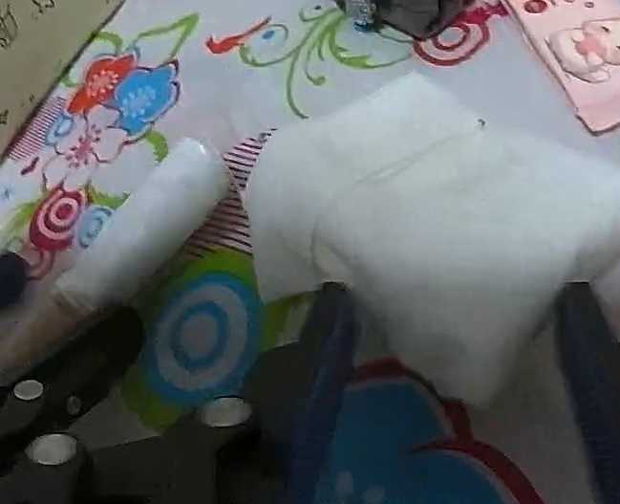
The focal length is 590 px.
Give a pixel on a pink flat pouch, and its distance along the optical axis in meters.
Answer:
(602, 60), 0.166 meters

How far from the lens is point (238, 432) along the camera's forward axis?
0.260 ft

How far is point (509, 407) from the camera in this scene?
129 millimetres

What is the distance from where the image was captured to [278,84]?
21.3 centimetres

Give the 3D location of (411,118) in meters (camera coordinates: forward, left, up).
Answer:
(0.154, -0.027, 0.036)

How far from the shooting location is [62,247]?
19.7cm

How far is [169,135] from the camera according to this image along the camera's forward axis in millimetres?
213

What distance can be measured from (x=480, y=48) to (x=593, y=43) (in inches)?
1.66

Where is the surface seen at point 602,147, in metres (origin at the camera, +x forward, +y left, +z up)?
(0.159, -0.087, 0.030)

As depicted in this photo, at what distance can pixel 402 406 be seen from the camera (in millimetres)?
138

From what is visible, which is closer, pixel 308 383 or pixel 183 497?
pixel 183 497

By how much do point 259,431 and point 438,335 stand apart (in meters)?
0.056

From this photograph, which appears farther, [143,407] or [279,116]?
[279,116]

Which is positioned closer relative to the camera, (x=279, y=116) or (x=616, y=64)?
(x=616, y=64)

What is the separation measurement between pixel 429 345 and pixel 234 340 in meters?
0.057

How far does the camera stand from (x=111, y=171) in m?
0.211

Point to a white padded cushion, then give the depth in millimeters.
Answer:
(459, 204), 132 millimeters

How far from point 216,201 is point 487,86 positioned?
9.6 centimetres

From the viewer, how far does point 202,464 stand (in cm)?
7.4
